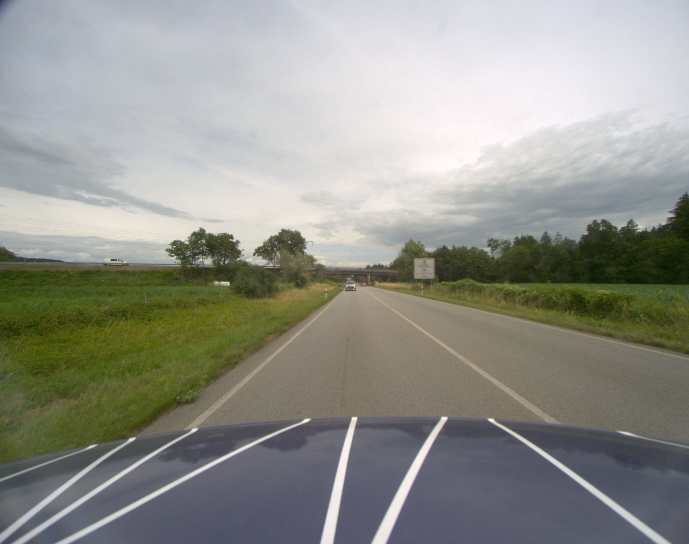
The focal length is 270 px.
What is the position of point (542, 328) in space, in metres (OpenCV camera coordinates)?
(6.34, 1.80, 8.16)

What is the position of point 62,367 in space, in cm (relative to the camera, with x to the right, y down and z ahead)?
(-671, 228, 654)

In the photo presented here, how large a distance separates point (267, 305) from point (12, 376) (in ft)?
52.3

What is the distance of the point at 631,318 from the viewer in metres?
10.3

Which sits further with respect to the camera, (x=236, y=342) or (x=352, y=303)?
(x=352, y=303)

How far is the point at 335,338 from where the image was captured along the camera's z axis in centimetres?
778

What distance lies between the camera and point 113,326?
11.2 metres

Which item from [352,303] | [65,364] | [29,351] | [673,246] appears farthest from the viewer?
[673,246]

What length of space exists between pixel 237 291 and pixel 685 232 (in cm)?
12347

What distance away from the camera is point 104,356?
7.28m

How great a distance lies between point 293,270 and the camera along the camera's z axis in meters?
47.0

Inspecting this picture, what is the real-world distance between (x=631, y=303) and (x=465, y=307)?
6707 millimetres

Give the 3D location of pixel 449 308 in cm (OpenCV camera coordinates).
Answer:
(607, 209, 1488)

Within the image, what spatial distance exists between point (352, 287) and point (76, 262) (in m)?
65.2

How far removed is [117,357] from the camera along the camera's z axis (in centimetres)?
716

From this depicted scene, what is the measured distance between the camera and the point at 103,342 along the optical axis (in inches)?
338

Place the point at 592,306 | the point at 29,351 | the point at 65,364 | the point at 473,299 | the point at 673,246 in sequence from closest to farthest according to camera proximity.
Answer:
the point at 65,364, the point at 29,351, the point at 592,306, the point at 473,299, the point at 673,246

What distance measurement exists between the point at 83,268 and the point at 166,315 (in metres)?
71.4

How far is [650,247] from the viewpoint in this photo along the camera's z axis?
71.5 metres

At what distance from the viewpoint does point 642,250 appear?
72.6 metres

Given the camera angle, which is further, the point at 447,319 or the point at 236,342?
the point at 447,319

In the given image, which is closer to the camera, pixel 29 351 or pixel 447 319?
pixel 29 351

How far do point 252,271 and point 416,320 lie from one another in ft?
67.4
